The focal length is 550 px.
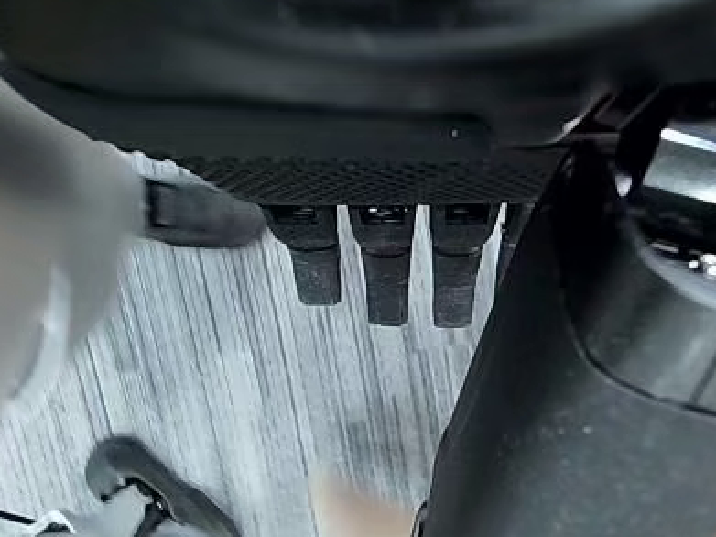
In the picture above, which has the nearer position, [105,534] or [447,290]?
[447,290]

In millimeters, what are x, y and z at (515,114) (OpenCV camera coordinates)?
(16, -16, 57)

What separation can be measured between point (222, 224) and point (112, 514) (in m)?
0.303

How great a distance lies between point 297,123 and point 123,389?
0.611 m

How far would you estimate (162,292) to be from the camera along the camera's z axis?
60.8cm

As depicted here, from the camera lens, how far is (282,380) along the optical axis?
2.064 ft

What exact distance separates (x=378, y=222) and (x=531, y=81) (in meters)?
0.073

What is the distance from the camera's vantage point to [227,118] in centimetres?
6.4

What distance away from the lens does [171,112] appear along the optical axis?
6.5 centimetres

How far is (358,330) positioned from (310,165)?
0.562 meters

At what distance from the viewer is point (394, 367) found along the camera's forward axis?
2.118 feet

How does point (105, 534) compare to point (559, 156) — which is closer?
point (559, 156)

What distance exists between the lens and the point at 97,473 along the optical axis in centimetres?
59.5

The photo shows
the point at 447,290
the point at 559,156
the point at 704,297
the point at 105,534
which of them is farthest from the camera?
the point at 105,534

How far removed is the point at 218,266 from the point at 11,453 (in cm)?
27.9

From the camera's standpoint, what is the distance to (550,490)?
0.056 metres

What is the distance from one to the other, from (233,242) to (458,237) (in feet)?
1.647

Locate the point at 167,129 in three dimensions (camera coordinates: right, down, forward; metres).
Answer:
(-0.021, -0.016, 0.068)

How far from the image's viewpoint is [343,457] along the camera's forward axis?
2.108ft

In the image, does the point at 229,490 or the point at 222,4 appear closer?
the point at 222,4

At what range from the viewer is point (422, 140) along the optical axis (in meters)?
0.064

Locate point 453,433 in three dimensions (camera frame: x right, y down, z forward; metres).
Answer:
(0.012, 0.022, 0.070)

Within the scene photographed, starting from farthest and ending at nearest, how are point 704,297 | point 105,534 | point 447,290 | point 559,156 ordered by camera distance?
point 105,534 > point 447,290 > point 559,156 > point 704,297
